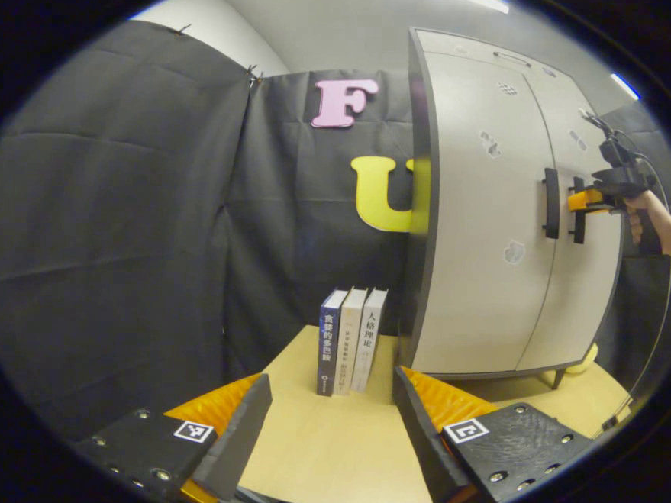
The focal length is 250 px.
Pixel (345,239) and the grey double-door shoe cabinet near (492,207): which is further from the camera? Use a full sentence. Given pixel (345,239) and the grey double-door shoe cabinet near (492,207), the farther one from the lens is pixel (345,239).
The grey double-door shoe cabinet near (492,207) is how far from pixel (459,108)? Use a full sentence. The grey double-door shoe cabinet near (492,207) lies at a distance from pixel (459,108) of about 23.8cm.
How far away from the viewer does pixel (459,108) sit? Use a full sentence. The depth of pixel (459,108) is 36.0cm.
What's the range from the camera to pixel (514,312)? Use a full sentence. The camera is separated from pixel (514,312) by 38.1cm.
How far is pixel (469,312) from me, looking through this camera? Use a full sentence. From where the picture was taken, pixel (469,312) is about 40.5cm away.
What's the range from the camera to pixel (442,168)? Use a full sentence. Pixel (442,168) sits 38.9cm from the camera.
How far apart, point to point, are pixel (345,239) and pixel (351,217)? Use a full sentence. Measured point to point, pixel (345,239) and pixel (351,217) are 9.6cm apart.
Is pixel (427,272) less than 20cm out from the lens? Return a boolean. False
